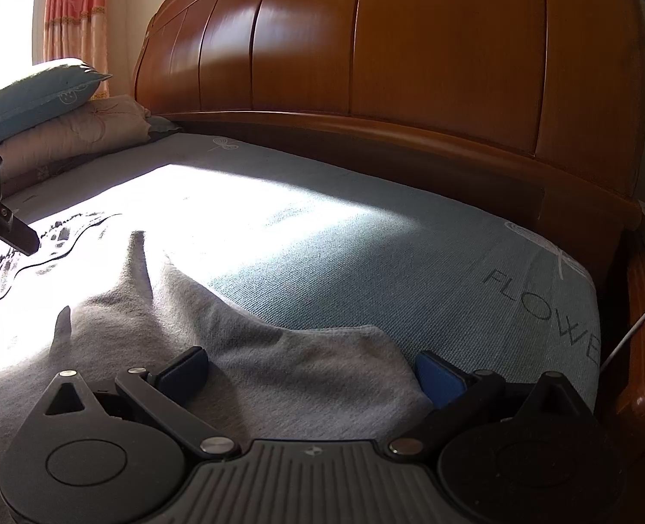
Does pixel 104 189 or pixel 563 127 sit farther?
pixel 104 189

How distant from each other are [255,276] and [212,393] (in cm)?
10.2

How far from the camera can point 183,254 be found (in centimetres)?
22.6

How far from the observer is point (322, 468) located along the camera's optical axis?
0.164 ft

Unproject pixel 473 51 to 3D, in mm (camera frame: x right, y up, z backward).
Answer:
(177, 248, -281)

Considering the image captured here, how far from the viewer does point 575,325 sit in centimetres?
17.0

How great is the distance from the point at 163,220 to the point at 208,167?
0.194 m

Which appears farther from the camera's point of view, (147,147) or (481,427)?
(147,147)

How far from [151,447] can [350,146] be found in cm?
43.5

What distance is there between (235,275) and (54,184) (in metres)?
0.636

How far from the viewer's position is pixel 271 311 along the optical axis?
177 mm

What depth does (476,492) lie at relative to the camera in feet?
0.128

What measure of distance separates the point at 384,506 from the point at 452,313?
0.155m

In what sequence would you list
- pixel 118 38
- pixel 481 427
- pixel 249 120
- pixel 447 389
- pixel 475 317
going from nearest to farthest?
1. pixel 481 427
2. pixel 447 389
3. pixel 475 317
4. pixel 249 120
5. pixel 118 38

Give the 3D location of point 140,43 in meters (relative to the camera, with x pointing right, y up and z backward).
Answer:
(-1.117, 1.391, -1.389)

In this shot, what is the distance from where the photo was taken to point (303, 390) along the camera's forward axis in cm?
11.3

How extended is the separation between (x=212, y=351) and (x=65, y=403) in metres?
0.070

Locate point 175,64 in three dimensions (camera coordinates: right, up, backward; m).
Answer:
(-0.486, 0.673, -0.837)

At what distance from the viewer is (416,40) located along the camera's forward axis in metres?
0.323

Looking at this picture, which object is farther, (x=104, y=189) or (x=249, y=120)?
(x=249, y=120)

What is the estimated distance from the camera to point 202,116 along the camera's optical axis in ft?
2.298

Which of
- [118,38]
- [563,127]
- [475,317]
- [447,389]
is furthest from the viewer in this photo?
[118,38]

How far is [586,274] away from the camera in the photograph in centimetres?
22.4
